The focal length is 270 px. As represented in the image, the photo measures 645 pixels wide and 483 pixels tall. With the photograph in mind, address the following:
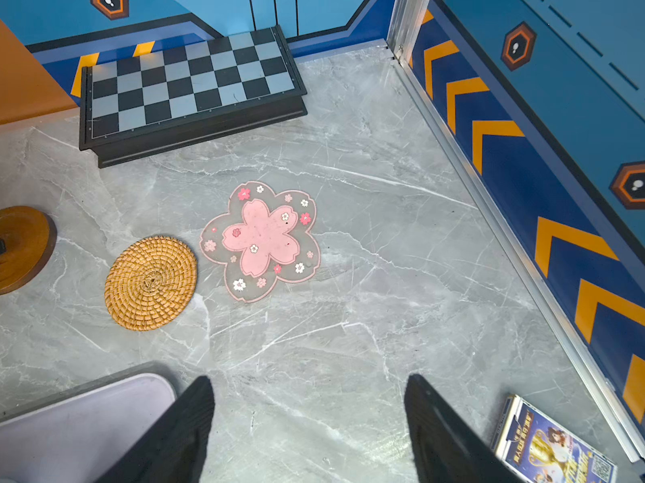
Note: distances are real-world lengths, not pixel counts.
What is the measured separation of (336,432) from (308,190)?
0.27 meters

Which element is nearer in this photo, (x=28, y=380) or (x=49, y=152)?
(x=28, y=380)

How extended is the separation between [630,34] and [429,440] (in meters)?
0.37

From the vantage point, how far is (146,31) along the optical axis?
1.268 ft

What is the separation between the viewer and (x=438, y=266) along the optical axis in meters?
0.34

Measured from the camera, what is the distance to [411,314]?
1.052ft

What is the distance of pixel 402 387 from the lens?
0.29m

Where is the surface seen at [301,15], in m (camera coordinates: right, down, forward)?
(-0.036, -0.356, 0.444)

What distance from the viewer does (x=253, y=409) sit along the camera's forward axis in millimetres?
279

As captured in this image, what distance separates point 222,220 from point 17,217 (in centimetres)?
26.4

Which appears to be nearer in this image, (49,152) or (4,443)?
(4,443)

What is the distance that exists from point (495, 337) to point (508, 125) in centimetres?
26.2

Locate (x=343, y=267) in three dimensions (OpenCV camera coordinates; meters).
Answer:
(0.025, 0.029, 0.337)

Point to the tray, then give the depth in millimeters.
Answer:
[57, 427], 261 millimeters

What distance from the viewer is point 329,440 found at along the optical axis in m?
0.27

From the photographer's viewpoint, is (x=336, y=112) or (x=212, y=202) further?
(x=336, y=112)

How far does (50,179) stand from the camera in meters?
0.36

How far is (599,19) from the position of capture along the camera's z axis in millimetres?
264
